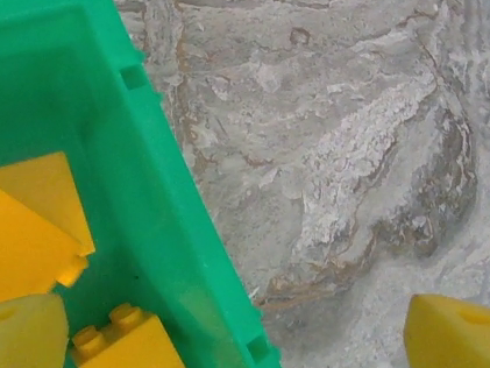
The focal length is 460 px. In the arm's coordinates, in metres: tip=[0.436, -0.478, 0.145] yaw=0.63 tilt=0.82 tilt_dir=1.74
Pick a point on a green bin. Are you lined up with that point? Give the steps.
Green bin: pixel (163, 206)
Spot straight below the gripper: (120, 296)
Error right in the image ≈ -0.002 m
Error up in the image ≈ 0.029 m
Image right, in the arm's axes = (cos(yaw), sin(yaw)) = (cos(0.63), sin(0.63)) = (0.808, 0.589)
Image up, in the arm's axes = (-sin(yaw), cos(yaw)) = (-0.589, 0.808)
Move = error right × image right + error up × image up = -0.002 × (0.808, 0.589) + 0.029 × (-0.589, 0.808) = (-0.019, 0.022) m
New position = tip + move = (0.436, -0.478) + (-0.019, 0.022) = (0.417, -0.456) m
Length of the move = √((-0.019)² + 0.022²) = 0.029 m
Lined up (within 0.02 m)? 0.029 ≥ 0.02, so no
